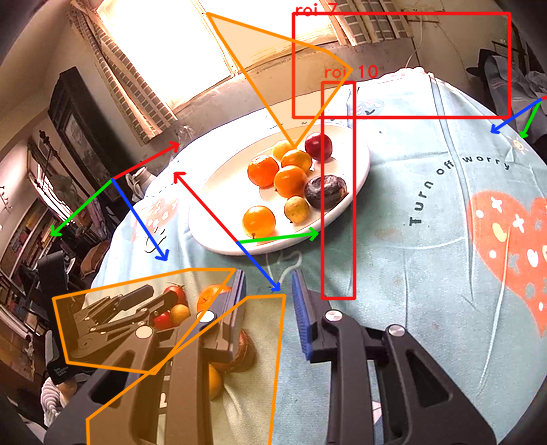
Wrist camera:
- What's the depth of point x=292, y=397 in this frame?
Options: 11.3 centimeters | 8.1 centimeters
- 11.3 centimeters
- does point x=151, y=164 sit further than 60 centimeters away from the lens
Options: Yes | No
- Yes
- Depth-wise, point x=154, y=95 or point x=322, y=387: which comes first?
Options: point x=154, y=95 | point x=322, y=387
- point x=322, y=387
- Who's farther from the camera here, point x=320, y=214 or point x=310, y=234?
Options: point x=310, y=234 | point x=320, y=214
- point x=320, y=214
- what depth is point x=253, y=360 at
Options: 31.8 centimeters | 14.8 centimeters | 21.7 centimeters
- 14.8 centimeters
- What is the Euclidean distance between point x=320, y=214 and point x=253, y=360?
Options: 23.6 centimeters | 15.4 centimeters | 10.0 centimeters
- 15.4 centimeters
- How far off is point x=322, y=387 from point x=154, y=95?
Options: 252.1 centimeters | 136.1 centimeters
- 136.1 centimeters
